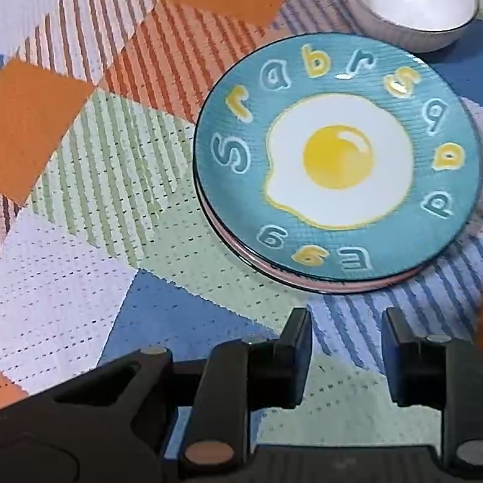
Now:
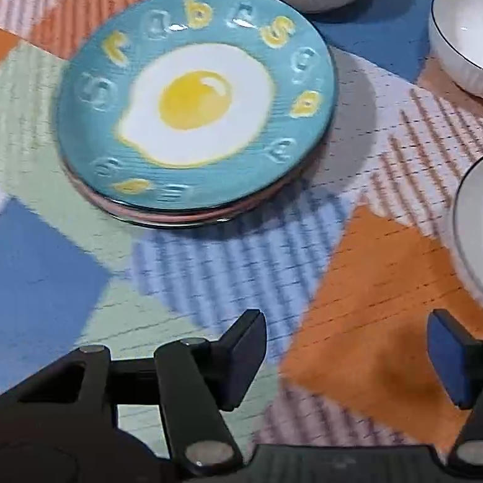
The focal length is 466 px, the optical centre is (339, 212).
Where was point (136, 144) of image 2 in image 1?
[291, 208]
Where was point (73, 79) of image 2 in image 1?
[206, 141]
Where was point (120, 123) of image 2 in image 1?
[267, 186]
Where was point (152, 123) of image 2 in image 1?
[302, 184]
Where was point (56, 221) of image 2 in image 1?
[207, 293]
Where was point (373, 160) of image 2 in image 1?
out of view
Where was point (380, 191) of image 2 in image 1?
out of view
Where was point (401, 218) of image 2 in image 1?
out of view
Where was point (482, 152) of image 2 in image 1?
out of view
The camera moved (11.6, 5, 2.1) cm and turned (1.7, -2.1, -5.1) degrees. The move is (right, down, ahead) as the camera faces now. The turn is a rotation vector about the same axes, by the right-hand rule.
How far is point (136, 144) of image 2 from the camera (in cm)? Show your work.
Same point in image 1: (291, 208)
Lens distortion: too large to triangulate
Estimated depth ≈ 28.8 cm
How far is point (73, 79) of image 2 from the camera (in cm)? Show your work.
Same point in image 1: (206, 141)
Lens distortion: too large to triangulate
Estimated depth ≈ 28.2 cm
